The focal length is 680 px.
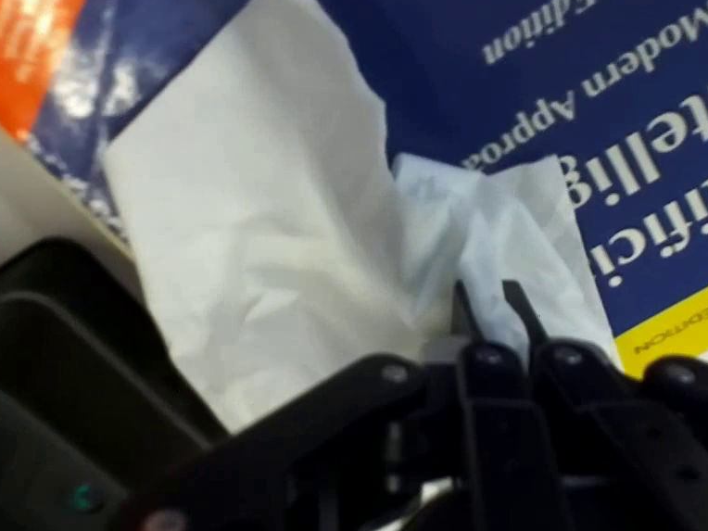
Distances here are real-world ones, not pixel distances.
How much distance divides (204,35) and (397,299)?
0.252 ft

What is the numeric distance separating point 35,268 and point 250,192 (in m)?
0.086

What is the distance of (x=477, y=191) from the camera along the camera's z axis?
17.1cm

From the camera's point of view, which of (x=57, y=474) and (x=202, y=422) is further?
(x=202, y=422)

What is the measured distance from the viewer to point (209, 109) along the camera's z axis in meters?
0.164

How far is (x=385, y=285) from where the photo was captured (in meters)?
0.166

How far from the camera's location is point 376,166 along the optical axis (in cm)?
16.7

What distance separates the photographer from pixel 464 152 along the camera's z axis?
7.06 inches

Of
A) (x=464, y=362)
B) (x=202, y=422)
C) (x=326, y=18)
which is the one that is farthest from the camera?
(x=202, y=422)

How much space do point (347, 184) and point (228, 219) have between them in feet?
0.104

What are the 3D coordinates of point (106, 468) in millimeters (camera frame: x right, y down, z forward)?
(-67, 55, 186)

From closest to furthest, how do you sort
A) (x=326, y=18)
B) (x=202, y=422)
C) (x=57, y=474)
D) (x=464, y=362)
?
1. (x=464, y=362)
2. (x=326, y=18)
3. (x=57, y=474)
4. (x=202, y=422)

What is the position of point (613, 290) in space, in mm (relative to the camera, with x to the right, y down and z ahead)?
(79, 8, 207)

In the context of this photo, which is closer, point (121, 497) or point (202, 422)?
point (121, 497)

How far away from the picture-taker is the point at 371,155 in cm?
16.7

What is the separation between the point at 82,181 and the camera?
0.551ft

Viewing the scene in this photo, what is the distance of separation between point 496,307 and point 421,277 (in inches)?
0.84

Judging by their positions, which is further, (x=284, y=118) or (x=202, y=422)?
(x=202, y=422)

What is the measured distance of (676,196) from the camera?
0.192 metres

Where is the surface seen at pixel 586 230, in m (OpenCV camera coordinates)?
(0.067, -0.010, 0.195)

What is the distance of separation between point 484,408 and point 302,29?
0.326 ft

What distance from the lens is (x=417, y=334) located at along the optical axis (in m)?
0.163

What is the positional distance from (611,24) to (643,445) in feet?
0.371
